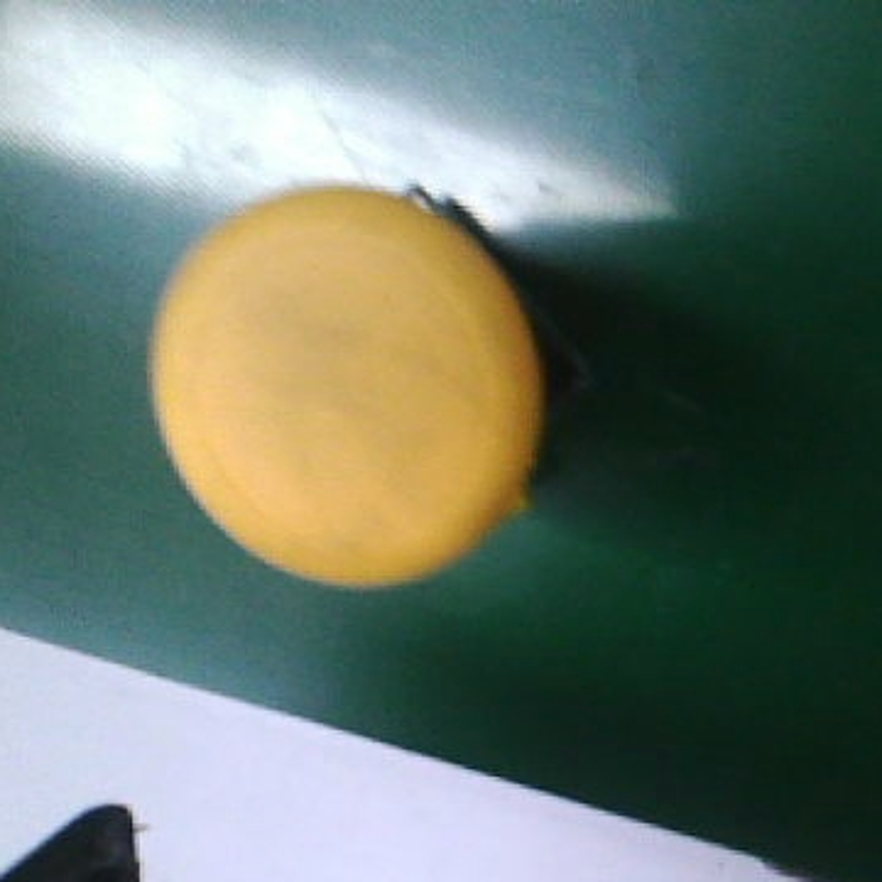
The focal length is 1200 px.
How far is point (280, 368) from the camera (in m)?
0.115
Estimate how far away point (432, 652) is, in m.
0.200
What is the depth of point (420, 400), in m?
0.114
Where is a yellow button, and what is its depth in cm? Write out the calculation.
Location: (351, 385)
Opposite edges: (347, 189), (347, 584)
Size in the image = 584 − 189 = 395 px
Actual size ≈ 3.8 cm
Distance from the camera = focal length × actual size / size in the image = 1200 × 3.8 / 395 = 11.5 cm
